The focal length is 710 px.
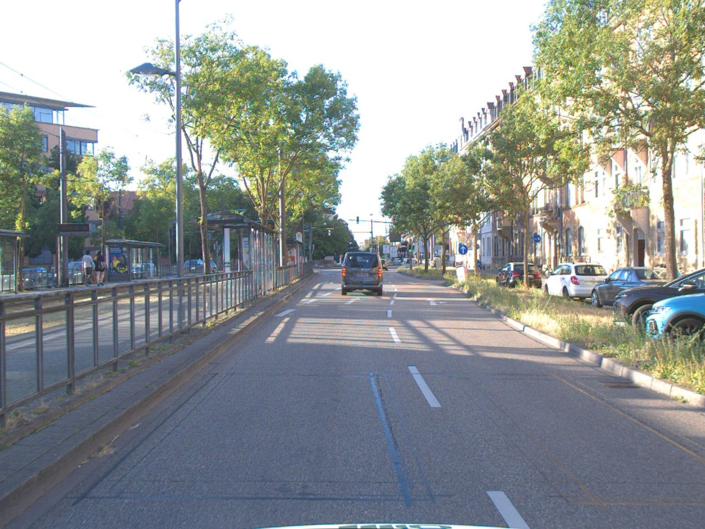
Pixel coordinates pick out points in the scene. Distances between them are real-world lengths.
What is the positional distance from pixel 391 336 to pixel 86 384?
311 inches

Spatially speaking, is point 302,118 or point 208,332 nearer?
point 208,332

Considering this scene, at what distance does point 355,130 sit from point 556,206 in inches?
1084

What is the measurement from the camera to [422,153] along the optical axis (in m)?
56.4

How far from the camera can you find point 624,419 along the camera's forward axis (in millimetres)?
7008

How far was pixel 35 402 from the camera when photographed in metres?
6.47

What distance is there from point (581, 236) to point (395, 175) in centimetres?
2260

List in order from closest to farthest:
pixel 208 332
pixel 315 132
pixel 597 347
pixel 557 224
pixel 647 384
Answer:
pixel 647 384 < pixel 597 347 < pixel 208 332 < pixel 315 132 < pixel 557 224

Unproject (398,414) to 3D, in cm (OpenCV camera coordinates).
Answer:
(46, 142, 707)

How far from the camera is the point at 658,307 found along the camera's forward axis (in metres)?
13.4

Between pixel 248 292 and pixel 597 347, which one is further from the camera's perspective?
pixel 248 292

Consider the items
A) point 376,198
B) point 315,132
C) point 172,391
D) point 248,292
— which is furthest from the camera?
point 376,198

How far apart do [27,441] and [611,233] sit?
43768 millimetres

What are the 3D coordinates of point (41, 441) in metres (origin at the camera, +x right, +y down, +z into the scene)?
(-2.30, 1.24, 5.28)

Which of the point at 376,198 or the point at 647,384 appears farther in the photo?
the point at 376,198

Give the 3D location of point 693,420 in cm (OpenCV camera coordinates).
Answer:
(337, 147, 701)

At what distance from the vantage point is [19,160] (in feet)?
106

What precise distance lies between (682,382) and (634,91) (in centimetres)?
839

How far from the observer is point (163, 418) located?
6.75m

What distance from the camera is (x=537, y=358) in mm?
11395

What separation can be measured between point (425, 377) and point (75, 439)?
16.5 ft

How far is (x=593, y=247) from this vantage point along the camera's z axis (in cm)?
4801

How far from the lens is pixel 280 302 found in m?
24.0
